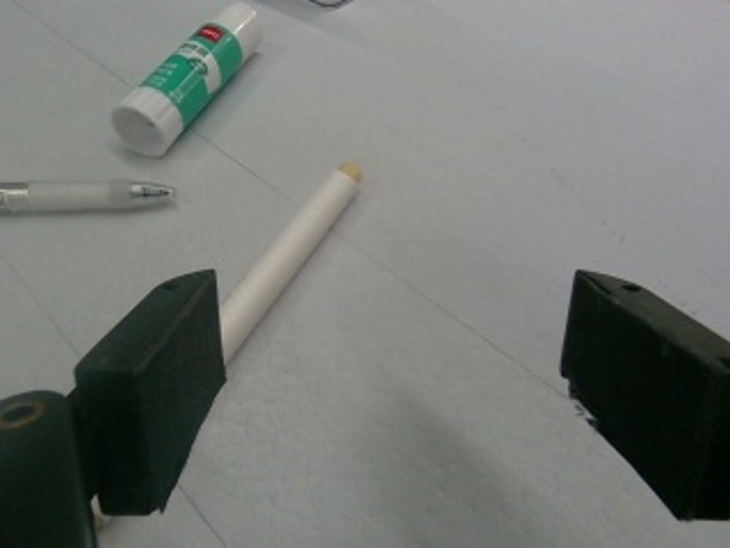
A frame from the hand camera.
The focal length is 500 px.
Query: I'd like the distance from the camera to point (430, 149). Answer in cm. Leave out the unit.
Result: 21.6
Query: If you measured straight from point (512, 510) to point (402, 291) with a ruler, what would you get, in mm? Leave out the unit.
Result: 73
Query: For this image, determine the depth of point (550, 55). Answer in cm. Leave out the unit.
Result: 26.5
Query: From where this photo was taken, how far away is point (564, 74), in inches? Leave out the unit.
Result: 10.0
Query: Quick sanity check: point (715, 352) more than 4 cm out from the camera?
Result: yes
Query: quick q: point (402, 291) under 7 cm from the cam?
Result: no
